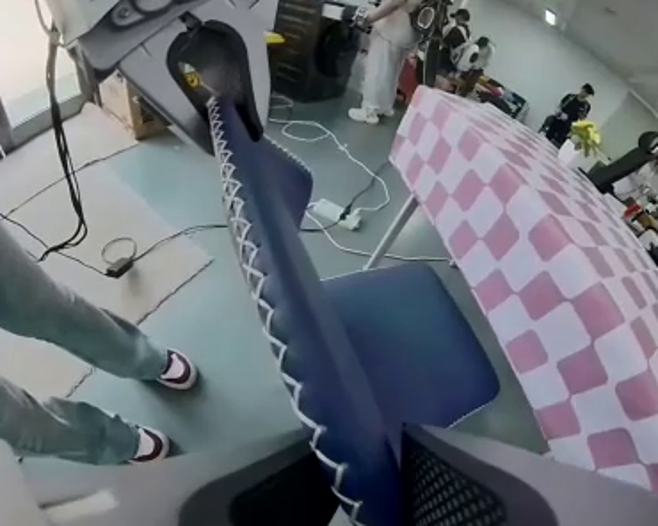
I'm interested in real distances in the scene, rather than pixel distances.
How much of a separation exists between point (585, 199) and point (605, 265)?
0.285 metres

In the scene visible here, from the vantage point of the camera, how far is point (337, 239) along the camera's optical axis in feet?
4.068

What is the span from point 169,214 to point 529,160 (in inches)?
52.66

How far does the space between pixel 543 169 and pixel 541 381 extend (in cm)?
47.0

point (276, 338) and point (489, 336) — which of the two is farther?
point (489, 336)

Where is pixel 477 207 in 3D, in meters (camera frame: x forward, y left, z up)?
(0.494, -0.300, 0.124)

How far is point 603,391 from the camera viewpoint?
0.229 metres

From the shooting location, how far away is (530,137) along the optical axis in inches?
25.48

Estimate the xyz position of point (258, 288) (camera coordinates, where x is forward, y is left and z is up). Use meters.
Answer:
(0.106, 0.028, -0.010)

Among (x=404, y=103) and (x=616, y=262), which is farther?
(x=404, y=103)

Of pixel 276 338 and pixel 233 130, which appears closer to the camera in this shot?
pixel 276 338

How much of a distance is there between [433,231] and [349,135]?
1.019 metres

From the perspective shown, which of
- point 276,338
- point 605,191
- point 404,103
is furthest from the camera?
point 404,103

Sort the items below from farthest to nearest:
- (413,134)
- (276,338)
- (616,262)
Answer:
1. (413,134)
2. (616,262)
3. (276,338)

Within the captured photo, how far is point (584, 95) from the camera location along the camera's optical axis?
8.508 ft

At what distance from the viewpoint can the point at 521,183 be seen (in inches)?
15.38

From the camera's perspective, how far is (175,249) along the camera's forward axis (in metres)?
1.045

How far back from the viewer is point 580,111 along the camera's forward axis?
105.54 inches

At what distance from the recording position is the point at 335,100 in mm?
2335

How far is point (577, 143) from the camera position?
541 millimetres

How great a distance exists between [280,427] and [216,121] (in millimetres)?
796

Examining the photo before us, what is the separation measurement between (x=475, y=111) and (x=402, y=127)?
21.4cm

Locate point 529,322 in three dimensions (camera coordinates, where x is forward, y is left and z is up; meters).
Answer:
(0.378, -0.351, -0.098)
